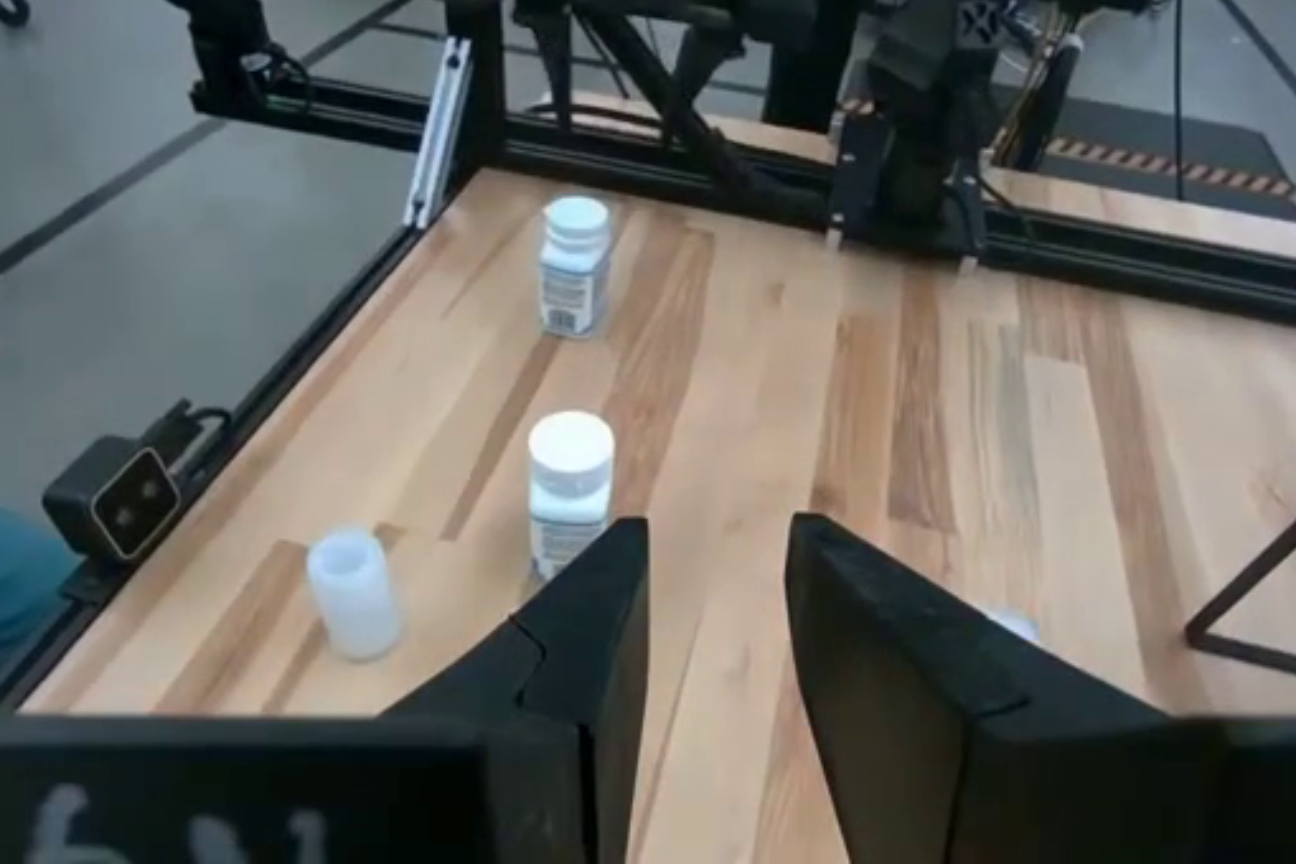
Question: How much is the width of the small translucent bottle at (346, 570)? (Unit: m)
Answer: approx. 0.030 m

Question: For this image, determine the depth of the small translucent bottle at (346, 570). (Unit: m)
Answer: approx. 0.349 m

